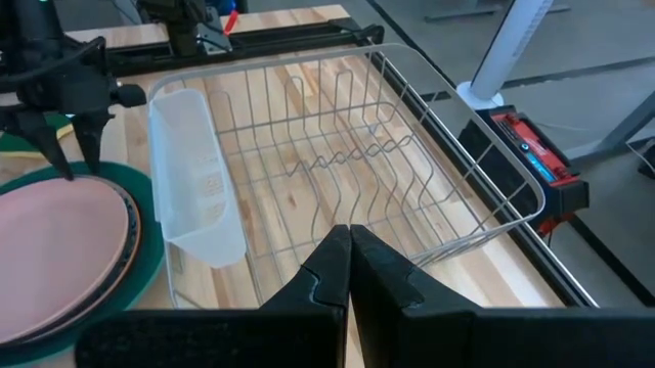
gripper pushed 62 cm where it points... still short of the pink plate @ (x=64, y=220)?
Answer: No
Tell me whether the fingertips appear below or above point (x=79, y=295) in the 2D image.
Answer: Above
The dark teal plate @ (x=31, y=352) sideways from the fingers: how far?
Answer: 29.5 cm left
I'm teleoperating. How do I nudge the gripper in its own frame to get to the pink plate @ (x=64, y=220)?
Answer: 32.4 cm left, then 12.7 cm down, then 25.7 cm forward
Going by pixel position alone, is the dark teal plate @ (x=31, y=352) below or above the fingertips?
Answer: Below
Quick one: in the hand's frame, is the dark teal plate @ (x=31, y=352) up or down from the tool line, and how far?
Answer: 21.1 cm down
